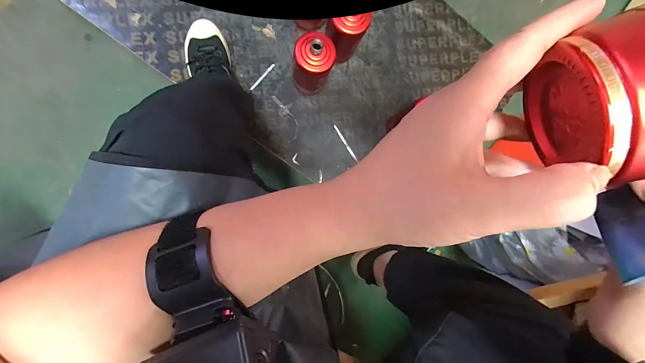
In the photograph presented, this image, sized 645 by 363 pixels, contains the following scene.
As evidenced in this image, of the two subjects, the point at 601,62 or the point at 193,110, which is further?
the point at 193,110

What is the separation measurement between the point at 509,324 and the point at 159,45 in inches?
32.44

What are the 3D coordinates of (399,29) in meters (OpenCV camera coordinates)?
(0.202, -0.399, 0.754)

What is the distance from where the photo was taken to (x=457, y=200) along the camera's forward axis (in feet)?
0.404

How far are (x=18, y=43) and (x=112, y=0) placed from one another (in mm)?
294

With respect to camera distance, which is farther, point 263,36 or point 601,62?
point 263,36

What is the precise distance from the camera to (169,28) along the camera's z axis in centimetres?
67.5

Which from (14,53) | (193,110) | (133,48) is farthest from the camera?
(14,53)

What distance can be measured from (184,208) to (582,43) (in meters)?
0.252

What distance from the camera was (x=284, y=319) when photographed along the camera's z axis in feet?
1.318

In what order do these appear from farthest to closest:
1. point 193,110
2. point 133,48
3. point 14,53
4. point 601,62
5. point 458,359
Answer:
point 14,53, point 133,48, point 193,110, point 458,359, point 601,62

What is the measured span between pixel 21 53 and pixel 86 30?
0.163m

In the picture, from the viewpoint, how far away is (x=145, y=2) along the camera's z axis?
0.675 m

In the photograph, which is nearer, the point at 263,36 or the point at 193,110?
the point at 193,110

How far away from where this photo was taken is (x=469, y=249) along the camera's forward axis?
883mm

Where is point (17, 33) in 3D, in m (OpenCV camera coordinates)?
(-0.760, -0.368, 0.715)

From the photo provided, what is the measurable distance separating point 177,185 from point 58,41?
0.859 metres

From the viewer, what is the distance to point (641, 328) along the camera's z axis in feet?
0.547

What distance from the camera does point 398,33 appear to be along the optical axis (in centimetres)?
75.4

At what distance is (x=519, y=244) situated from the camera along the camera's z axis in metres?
0.663

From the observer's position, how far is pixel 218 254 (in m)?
0.153

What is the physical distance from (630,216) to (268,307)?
1.016ft

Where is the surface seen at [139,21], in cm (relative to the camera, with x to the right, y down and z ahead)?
(-42.5, -37.1, 66.5)
